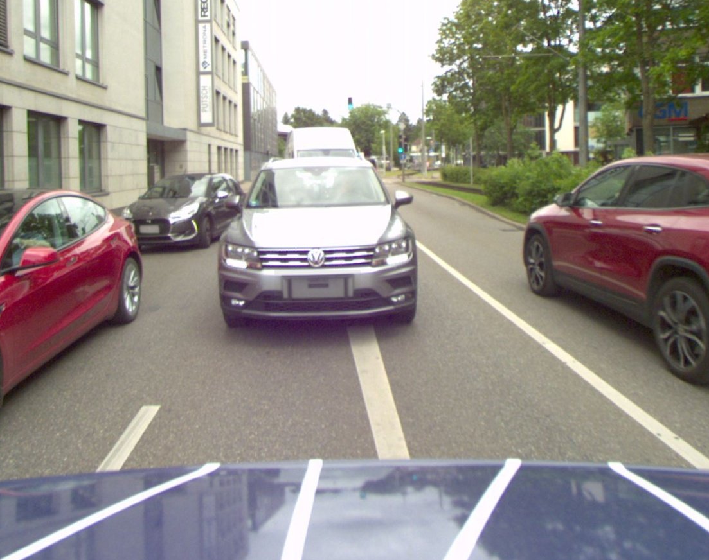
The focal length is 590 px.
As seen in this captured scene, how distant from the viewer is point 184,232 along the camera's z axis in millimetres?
10672

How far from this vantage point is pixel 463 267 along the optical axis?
957 cm

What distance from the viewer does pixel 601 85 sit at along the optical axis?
72.8 feet

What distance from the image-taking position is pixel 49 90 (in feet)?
40.7

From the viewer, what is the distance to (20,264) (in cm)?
424

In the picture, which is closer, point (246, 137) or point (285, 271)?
point (285, 271)

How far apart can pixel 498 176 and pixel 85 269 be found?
49.3 feet

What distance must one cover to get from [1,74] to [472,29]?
31026 mm

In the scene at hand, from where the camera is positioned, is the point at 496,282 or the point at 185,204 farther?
the point at 185,204

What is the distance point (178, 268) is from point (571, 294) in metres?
6.41

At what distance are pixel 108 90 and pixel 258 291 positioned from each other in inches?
544

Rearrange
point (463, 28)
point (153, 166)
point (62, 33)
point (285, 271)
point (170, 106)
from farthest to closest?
point (463, 28) → point (170, 106) → point (153, 166) → point (62, 33) → point (285, 271)

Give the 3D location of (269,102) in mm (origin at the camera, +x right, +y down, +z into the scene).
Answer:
(-11069, -22605, 71514)

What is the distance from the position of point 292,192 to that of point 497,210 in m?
12.6

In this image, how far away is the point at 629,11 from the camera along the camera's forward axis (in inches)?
821

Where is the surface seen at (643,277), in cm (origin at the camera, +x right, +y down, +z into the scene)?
(220, -6, 474)

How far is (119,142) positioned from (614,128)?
47.1m

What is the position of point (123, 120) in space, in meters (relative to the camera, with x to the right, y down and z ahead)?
(-7.32, -4.96, 17.33)

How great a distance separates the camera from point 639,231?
5107mm

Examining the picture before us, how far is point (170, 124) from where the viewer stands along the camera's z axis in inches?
1041

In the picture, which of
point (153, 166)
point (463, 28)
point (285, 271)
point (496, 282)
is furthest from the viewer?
point (463, 28)

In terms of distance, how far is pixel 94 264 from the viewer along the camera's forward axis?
5.19 m

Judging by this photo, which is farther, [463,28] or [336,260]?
[463,28]
